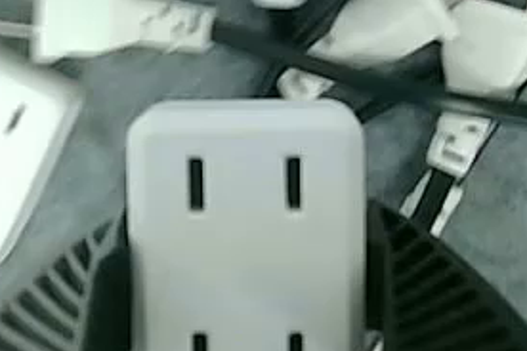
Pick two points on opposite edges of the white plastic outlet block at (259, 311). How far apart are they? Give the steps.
Real size ≈ 3.1 cm
Edge pixels: (134, 311), (361, 311)
Size in the image = 361 − 134 = 227 px
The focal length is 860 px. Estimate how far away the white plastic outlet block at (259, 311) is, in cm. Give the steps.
Distance = focal length × real size / size in the image = 860 × 3.1 / 227 = 11.7 cm
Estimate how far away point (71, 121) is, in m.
0.198
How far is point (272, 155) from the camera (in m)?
0.115
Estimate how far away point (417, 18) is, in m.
0.182
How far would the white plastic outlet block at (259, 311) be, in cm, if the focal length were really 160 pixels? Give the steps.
Distance = focal length × real size / size in the image = 160 × 3.1 / 227 = 2.2 cm
